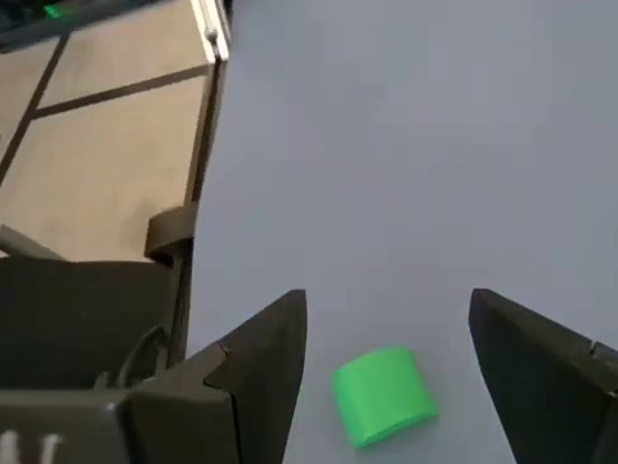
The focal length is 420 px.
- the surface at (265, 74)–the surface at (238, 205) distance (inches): 4.5
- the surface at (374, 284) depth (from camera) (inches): 7.8
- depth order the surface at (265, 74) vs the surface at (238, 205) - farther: surface at (265, 74)
